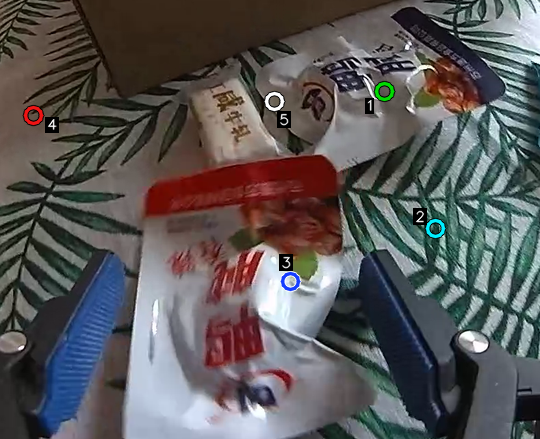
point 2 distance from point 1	5.1 cm.
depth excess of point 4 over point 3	6.3 cm.
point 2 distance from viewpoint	13.2 cm.
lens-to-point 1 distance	14.1 cm.
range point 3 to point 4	14.9 cm.
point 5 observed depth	15.9 cm.
